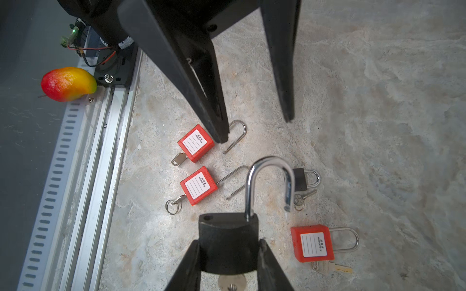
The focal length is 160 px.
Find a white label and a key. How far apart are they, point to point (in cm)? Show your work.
White label: pixel (313, 240), depth ~ 22.0 cm
Key: pixel (324, 267), depth ~ 23.0 cm
Offset across the image ~ 4.5 cm
Depth offset = 23.0 - 22.0 = 1.0 cm
Total distance = sqrt(offset across the image**2 + depth offset**2) = sqrt(4.5**2 + 1.0**2) = 4.6 cm
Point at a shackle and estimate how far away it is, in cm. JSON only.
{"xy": [258, 167], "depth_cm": 8.8}
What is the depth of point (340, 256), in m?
0.231
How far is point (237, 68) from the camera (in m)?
0.298
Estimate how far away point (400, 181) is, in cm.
24.1
